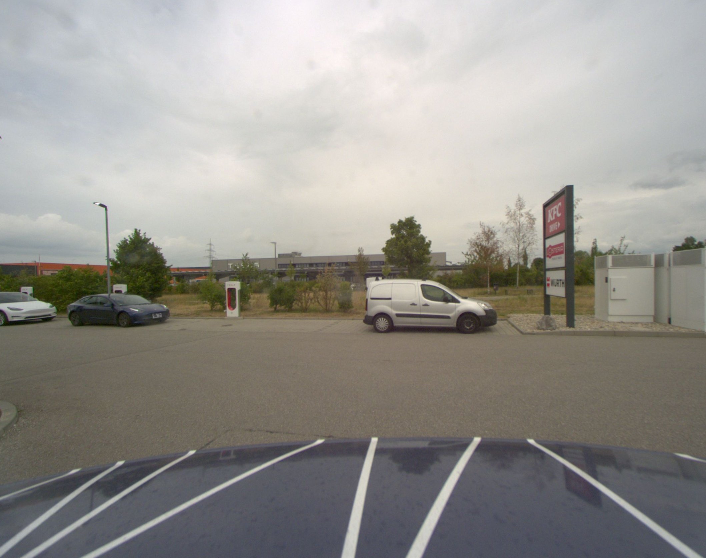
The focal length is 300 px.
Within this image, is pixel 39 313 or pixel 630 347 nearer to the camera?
pixel 630 347

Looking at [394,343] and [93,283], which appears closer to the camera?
[394,343]

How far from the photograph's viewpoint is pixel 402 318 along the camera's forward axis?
969cm

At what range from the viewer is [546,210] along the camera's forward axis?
10.8m

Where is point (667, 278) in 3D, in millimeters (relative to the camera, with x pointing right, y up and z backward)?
(9802, 30, -8672)

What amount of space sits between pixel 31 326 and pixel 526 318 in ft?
76.7

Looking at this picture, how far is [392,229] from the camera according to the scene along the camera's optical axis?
18626 millimetres

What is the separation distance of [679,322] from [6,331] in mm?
25503

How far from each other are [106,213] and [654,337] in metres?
24.1

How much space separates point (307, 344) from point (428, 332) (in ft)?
14.0

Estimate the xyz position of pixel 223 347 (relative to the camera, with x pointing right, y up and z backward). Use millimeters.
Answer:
(-3609, -1957, -8930)

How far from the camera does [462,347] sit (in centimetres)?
787

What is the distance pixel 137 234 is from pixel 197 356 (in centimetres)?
2126

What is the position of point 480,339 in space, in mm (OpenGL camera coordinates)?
(3978, -1855, -9003)

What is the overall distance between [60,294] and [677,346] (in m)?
30.9

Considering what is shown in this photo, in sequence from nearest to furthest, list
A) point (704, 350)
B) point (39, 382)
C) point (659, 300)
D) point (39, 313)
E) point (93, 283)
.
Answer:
point (39, 382) < point (704, 350) < point (659, 300) < point (39, 313) < point (93, 283)

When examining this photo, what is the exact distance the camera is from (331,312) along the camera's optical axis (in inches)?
634

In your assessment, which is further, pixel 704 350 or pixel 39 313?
pixel 39 313

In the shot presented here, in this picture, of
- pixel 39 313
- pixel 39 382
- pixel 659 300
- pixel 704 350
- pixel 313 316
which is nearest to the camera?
pixel 39 382

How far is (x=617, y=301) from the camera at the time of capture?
9.24 metres

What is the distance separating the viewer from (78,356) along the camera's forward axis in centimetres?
842

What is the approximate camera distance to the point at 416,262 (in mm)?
17922

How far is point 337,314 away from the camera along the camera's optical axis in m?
15.6
